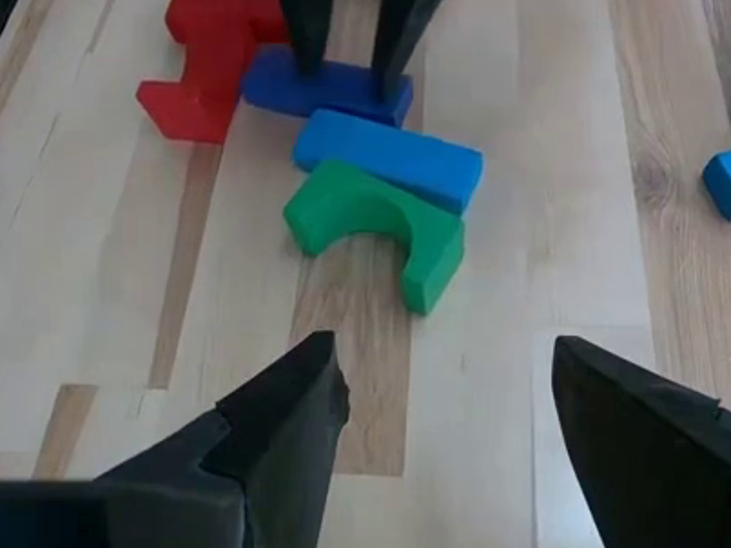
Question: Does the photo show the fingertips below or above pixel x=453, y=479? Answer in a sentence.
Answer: In the photo, the fingertips are above pixel x=453, y=479.

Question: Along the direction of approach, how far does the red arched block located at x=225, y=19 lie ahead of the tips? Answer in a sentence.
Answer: Along the tool axis, the red arched block located at x=225, y=19 sits beyond the tool tip by 19.8 centimeters.

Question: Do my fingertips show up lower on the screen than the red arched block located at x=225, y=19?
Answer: Yes.

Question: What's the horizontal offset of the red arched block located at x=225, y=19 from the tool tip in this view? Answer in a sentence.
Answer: The left-right offset of the red arched block located at x=225, y=19 with respect to the end effector is 9.1 centimeters left.

